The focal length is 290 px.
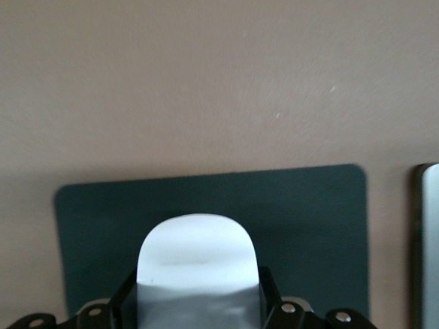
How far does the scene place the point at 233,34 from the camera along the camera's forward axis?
0.597 ft

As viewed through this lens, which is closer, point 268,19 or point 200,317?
point 200,317

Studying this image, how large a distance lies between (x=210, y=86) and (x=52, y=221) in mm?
134

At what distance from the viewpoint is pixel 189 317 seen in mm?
135

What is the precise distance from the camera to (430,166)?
0.19m

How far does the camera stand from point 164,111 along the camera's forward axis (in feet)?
0.60

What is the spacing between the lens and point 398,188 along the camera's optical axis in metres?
0.19

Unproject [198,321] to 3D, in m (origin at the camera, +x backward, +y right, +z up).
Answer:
(-0.135, -0.010, -0.074)

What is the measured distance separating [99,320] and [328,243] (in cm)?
14.8

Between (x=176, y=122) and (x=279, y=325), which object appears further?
(x=176, y=122)

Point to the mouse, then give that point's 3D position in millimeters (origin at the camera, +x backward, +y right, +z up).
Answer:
(196, 268), at (-139, -11, -50)

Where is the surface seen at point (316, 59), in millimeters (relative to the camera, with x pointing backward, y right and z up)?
(-185, 61, 66)

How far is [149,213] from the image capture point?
18.9 cm

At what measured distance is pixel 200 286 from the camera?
5.42 inches

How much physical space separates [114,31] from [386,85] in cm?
17.5

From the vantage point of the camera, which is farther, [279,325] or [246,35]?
[246,35]

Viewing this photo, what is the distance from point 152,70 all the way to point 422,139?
0.18 metres

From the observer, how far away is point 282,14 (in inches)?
7.16
